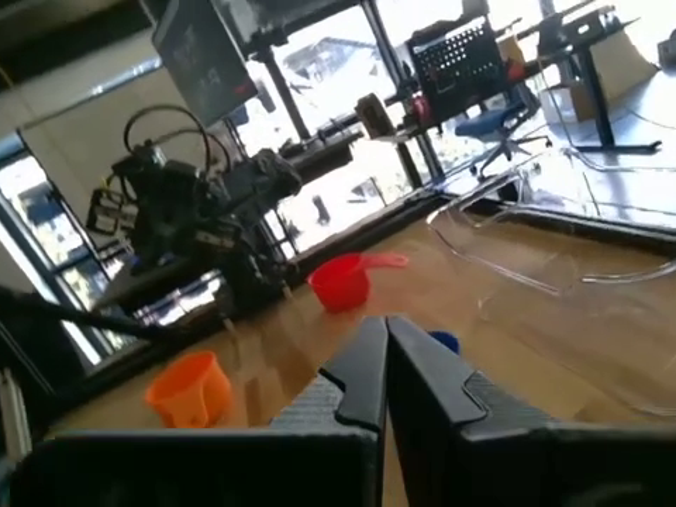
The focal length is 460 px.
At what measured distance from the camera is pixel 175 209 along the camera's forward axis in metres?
0.59

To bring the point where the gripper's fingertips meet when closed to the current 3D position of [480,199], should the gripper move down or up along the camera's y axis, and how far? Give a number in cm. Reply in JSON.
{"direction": "up", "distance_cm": 10.2}

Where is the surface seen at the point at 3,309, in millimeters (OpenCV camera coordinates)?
(-497, 83, 678)

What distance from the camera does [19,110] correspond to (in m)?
3.00

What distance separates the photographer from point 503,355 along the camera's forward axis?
0.38 metres

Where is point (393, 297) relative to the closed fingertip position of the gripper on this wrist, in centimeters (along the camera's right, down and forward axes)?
(5.8, 3.7, 46.6)

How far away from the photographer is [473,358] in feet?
1.31

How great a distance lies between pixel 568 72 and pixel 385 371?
4.05m

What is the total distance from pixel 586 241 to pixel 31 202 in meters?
3.71

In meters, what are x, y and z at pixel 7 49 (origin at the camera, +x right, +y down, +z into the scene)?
(-2.084, -1.283, 2.884)

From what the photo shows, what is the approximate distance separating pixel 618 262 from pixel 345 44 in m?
3.33

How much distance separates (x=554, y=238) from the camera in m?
0.53

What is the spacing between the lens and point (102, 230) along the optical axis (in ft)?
1.85

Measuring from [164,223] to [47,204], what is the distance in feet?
10.87

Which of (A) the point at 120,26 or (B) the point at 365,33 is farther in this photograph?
(B) the point at 365,33

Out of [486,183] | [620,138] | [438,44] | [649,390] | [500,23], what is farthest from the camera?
[620,138]

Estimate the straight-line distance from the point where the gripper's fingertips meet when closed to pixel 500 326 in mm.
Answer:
348

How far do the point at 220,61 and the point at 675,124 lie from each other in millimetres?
3148

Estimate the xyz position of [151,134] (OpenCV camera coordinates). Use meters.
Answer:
(-1.276, -0.814, 3.133)

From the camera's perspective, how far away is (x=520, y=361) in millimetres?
369

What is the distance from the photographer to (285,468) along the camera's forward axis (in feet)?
0.11

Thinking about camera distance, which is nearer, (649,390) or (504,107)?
(649,390)

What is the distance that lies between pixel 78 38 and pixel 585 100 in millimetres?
3583

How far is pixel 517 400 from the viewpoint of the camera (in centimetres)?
6.5

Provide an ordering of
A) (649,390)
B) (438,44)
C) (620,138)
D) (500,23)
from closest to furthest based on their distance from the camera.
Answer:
(649,390), (438,44), (500,23), (620,138)

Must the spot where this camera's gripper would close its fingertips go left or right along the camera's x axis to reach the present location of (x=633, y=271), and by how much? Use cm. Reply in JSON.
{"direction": "right", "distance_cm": 25.4}

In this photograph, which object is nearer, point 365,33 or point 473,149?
point 365,33
